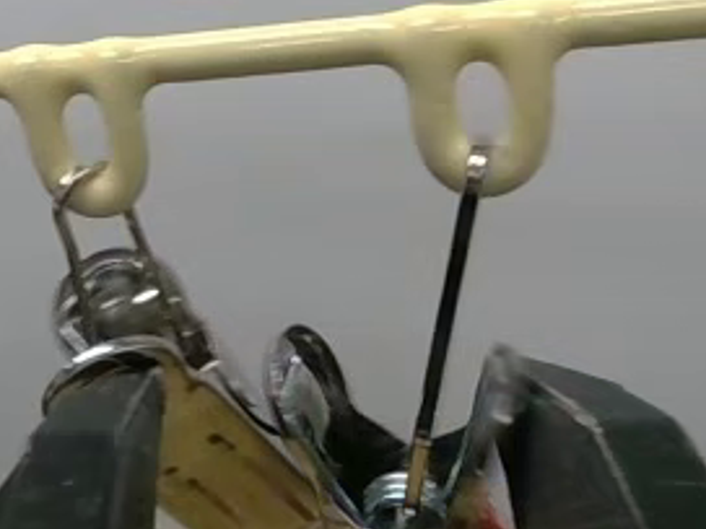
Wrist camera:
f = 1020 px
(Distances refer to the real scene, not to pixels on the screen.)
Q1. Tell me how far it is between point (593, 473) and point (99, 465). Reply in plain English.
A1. About 3.8cm apart.

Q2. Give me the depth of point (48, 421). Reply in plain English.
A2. Close to 8.3cm.

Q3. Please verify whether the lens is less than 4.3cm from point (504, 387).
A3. No

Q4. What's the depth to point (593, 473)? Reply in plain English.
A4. About 8.1cm.

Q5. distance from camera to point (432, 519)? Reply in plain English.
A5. Around 10.6cm.

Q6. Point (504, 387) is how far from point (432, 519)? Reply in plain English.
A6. About 1.7cm apart.

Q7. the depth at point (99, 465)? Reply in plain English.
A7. 7.5cm.

